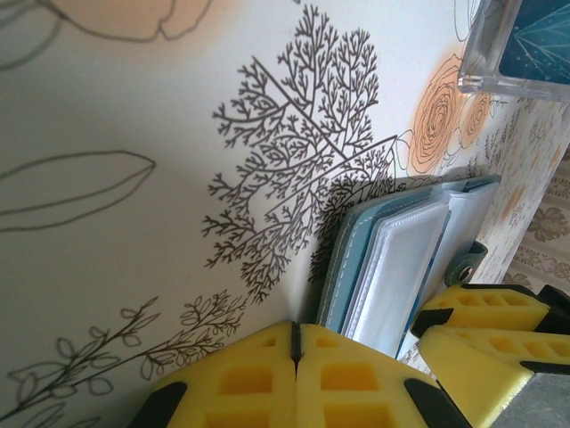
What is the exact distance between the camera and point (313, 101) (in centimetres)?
6.6

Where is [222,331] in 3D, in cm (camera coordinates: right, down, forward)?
(-1.4, 2.5, 7.3)

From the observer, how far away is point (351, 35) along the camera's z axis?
6.7cm

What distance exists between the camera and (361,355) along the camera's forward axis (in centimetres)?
7.2

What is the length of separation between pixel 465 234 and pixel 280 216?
137mm

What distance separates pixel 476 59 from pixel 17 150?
0.128 metres

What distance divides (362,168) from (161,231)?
0.056 meters

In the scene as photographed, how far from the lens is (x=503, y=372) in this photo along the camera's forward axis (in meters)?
0.131

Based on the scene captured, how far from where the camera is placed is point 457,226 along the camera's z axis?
0.507 ft

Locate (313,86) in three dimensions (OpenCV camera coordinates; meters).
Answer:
(0.005, -0.024, 0.065)

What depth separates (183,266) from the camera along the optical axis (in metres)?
0.058

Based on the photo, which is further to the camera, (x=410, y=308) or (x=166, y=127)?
(x=410, y=308)

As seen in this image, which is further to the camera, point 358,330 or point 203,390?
point 358,330

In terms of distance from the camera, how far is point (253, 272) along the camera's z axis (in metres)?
0.073

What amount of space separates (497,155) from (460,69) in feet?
0.372

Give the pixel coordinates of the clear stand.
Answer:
(485, 62)

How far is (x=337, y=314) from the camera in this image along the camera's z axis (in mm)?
95
